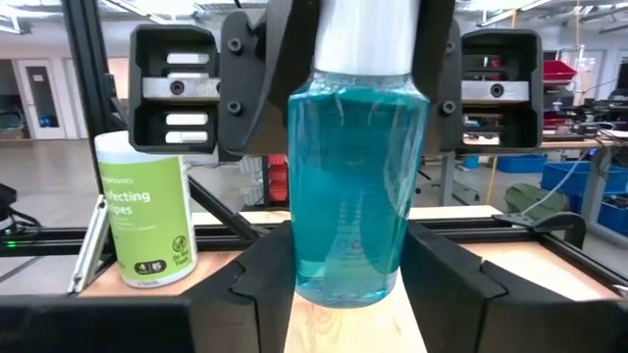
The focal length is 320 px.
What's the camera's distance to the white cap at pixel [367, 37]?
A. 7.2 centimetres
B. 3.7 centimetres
A.
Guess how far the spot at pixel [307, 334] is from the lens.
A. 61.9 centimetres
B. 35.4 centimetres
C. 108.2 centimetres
B.
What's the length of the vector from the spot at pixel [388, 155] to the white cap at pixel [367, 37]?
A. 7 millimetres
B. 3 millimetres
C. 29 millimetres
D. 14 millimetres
C.
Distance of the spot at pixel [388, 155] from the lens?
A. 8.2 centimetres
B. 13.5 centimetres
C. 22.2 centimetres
A.
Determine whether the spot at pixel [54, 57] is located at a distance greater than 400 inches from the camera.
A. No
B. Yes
A.
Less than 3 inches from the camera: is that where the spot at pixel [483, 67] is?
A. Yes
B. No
B.
